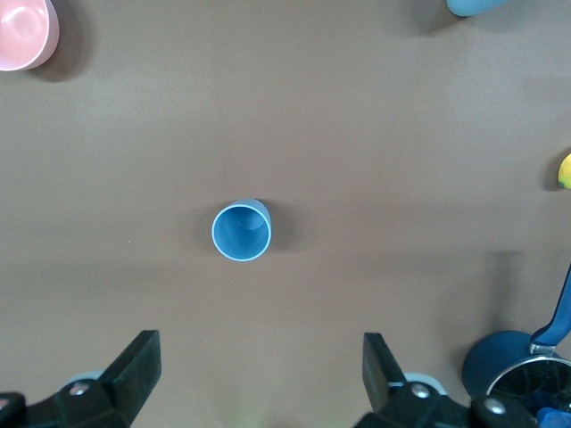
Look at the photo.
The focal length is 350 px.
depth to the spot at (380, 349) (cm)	13.0
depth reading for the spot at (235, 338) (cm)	61.0
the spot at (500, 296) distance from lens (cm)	58.2
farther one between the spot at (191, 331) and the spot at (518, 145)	spot at (191, 331)
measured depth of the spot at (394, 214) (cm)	55.2
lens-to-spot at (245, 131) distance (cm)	52.6
